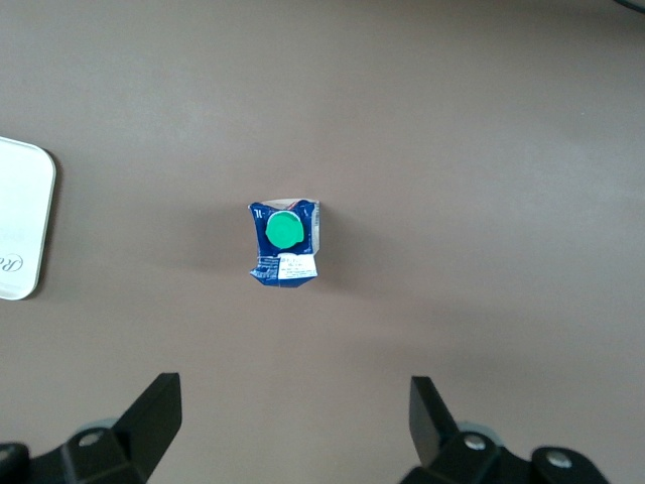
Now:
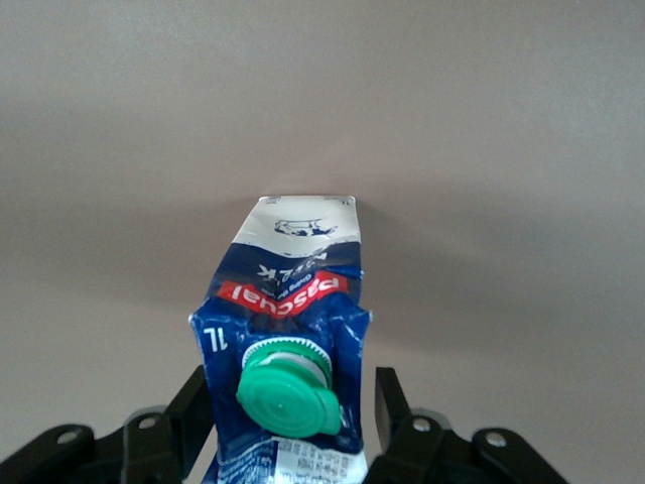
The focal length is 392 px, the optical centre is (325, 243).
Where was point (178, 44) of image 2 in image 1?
[227, 121]
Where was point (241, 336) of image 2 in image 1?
[267, 213]
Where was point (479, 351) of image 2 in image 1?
[399, 297]
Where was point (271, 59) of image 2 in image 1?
[274, 129]
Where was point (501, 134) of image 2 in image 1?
[396, 166]
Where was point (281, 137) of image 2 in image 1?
[279, 168]
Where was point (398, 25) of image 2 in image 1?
[338, 113]
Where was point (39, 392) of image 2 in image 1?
[115, 335]
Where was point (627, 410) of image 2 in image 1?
[497, 338]
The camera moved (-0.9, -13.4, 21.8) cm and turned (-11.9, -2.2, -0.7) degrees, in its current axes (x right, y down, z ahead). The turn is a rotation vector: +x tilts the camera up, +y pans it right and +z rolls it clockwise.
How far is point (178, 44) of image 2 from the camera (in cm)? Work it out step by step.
In image 1: (227, 121)
Lens distortion: small
With the camera's turn undone = (227, 121) rotated by (11.9, 2.2, 0.7) degrees = (237, 24)
Disparity in x = 237 − 178 = 59 px
Pixels from centre = 237 − 325 = -88 px
Depth = (focal length × move right − pixels from centre × move ahead) / disparity = (392 × (-0.9) − (-88) × 21.8) / 59 = (-352.8 − (-1918.4)) / 59 = 1565.6 / 59 = 26.5 cm
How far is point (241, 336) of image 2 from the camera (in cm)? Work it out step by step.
In image 1: (267, 213)
Lens distortion: small
With the camera's turn undone = (267, 213) rotated by (11.9, 2.2, 0.7) degrees = (281, 128)
Disparity in y = 128 − 336 = -208 px
Pixels from centre = 128 − 243 = -115 px
Depth = (focal length × move down − pixels from centre × move ahead) / disparity = (392 × (-13.4) − (-115) × 21.8) / (-208) = (-5252.8 − (-2507)) / (-208) = -2745.8 / (-208) = 13.2 cm
